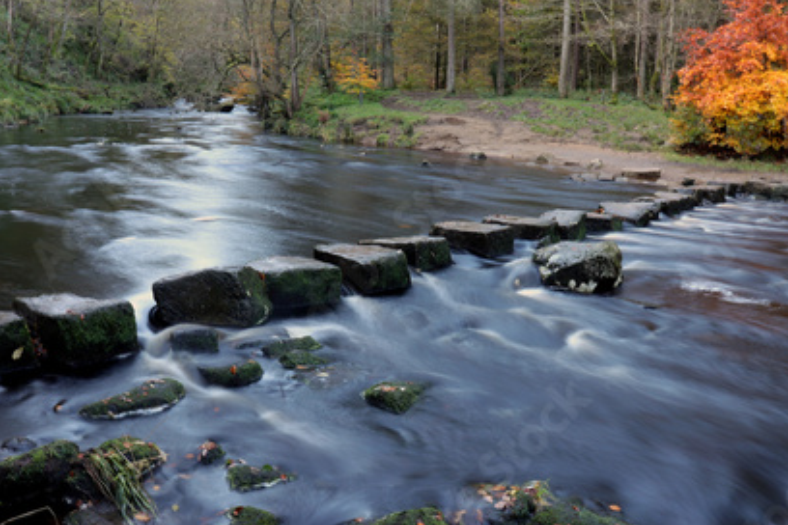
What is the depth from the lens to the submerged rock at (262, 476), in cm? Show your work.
Opposite edges: (225, 476), (290, 477)
Physical span across the line of sight ≈ 37.4 cm
Span in the image = √((290 - 225)² + (477 - 476)²) = 65 px
Focal length ≈ 610 px
Depth = focal length × physical span / span in the image = 610 × 37.4 / 65 = 351.0 cm
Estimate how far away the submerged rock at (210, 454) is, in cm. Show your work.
Opposite edges: (196, 455), (225, 455)
Physical span across the line of sight ≈ 17.7 cm
Span in the image = 225 - 196 = 29 px
Depth = focal length × physical span / span in the image = 610 × 17.7 / 29 = 372.3 cm
